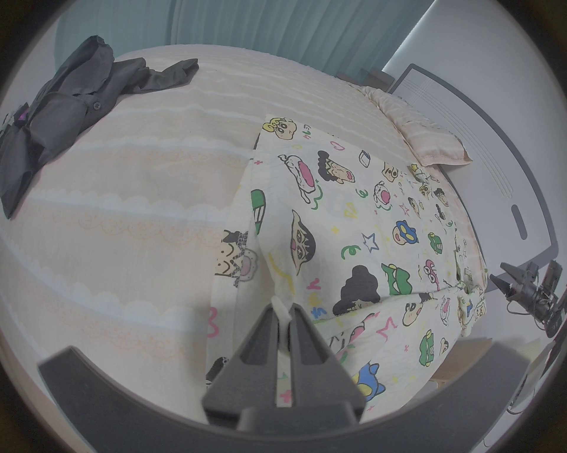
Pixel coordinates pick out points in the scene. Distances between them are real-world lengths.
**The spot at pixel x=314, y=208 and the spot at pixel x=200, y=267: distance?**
around 10.9cm

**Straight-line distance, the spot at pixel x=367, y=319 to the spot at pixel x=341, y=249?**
around 6.3cm

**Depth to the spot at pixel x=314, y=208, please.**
around 14.3cm

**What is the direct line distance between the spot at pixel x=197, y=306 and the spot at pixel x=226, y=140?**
around 15.9cm

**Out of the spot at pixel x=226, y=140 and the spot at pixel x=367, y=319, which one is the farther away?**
the spot at pixel x=226, y=140

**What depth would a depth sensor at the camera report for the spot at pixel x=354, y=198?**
around 17.1cm

